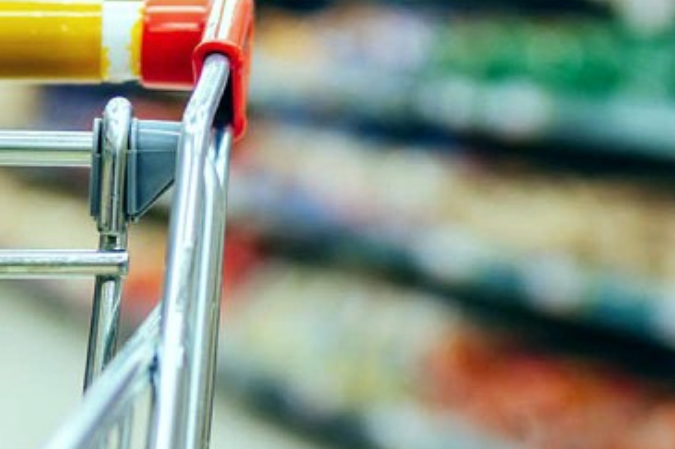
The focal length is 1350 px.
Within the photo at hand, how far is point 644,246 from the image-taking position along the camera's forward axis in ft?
8.22

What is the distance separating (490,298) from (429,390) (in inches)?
16.2

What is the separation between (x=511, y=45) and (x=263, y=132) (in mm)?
1189

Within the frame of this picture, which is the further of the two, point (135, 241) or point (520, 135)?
point (135, 241)

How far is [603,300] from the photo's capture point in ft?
8.04

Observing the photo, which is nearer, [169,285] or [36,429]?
[169,285]

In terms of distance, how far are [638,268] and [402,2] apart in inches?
45.3

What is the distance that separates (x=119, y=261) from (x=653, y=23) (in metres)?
1.87

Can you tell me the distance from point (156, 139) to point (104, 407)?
27 cm

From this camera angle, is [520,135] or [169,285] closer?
[169,285]

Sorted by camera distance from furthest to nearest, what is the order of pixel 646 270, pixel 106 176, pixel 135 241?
pixel 135 241 → pixel 646 270 → pixel 106 176

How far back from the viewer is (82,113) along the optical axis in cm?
470

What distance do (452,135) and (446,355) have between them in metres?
0.59

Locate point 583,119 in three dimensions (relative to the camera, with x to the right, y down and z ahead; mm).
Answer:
(461, -197, 2500)

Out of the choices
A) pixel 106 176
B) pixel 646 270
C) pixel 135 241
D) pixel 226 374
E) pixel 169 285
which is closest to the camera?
pixel 169 285

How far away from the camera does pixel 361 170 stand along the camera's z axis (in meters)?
3.29

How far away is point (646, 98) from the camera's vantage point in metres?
2.41

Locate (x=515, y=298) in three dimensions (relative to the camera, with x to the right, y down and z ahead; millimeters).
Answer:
(370, 154, 2794)

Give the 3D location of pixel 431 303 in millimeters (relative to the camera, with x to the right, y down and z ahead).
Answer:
(220, 186, 3144)

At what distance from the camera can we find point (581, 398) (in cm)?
269

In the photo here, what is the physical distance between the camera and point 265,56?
366 cm

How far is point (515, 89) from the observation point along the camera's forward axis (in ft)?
8.85

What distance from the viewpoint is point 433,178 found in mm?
3056
